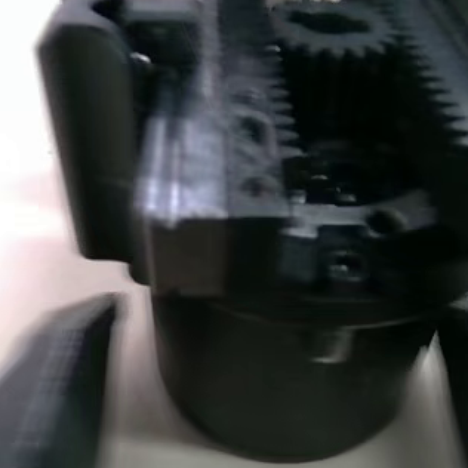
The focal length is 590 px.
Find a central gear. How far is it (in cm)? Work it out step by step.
Position in the image: (335, 46)
Opposite edges: (330, 2), (347, 133)
Size in pixels = sqrt((347 - 330)^2 + (133 - 2)^2) = 132 px
Actual size ≈ 1.5 cm
Distance = focal length * actual size / size in pixels = 590 * 1.5 / 132 = 6.7 cm
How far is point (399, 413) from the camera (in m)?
0.10
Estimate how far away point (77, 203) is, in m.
0.07
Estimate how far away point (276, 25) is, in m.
0.07
